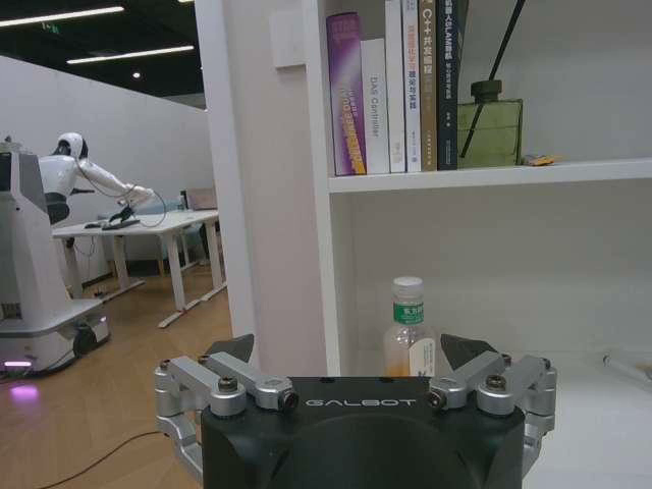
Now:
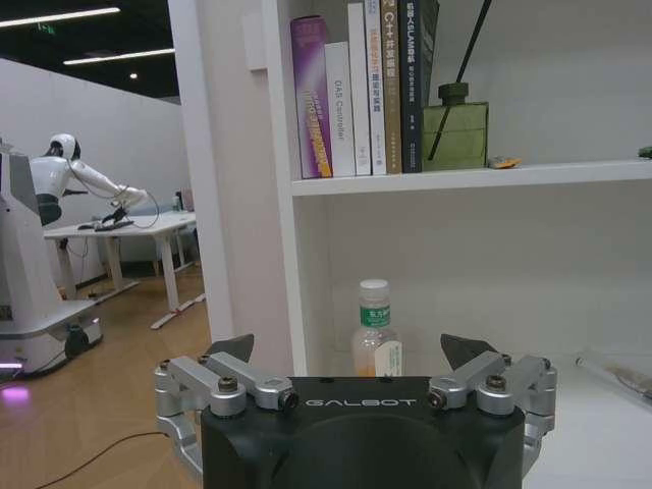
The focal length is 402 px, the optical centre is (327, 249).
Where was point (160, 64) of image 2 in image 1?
[163, 63]
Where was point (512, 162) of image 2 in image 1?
[550, 159]
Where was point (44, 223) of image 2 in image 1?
[52, 222]
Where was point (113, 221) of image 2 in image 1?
[120, 220]
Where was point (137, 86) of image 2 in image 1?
[140, 85]
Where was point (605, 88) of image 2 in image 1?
[636, 85]
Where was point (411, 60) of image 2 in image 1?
[448, 57]
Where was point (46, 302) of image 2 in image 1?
[54, 300]
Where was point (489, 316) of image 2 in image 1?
[514, 314]
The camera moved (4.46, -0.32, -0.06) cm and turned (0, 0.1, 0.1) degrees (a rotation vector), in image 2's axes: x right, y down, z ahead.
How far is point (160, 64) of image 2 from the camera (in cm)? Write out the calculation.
Same point in image 1: (163, 63)
Lens distortion: small
Corrected for the turn = (163, 63) rotated by (0, -0.1, -0.1) degrees = (162, 63)
Parallax in x = 162 - 160 = 2 px, too small to triangulate
Depth ~ 584.9 cm
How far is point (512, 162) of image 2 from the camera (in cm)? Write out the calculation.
Same point in image 1: (550, 159)
Lens distortion: small
Corrected for the turn = (550, 159) rotated by (0, -0.1, -0.1) degrees = (549, 159)
Parallax in x = 549 - 512 = 37 px
Pixels from centre = 549 - 327 = 222 px
Depth = (focal length * move right - pixels from centre * move ahead) / parallax = (402 * 4.46 - 222 * (-0.06)) / 37 = (1792.92 - (-13.32)) / 37 = 1806.24 / 37 = 48.8 cm
